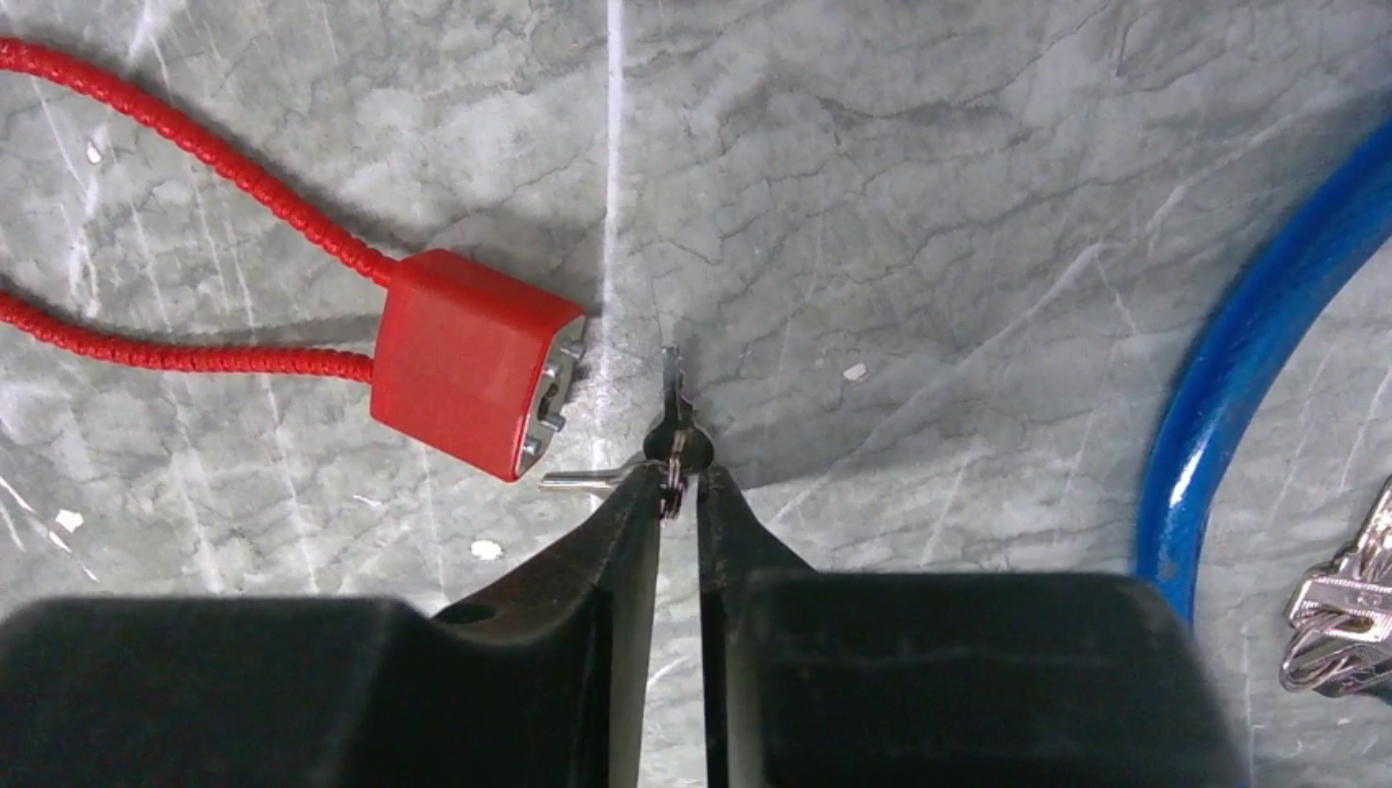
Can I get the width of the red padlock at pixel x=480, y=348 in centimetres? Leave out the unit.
3.4
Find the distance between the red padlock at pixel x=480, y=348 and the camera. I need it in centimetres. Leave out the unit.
12.0
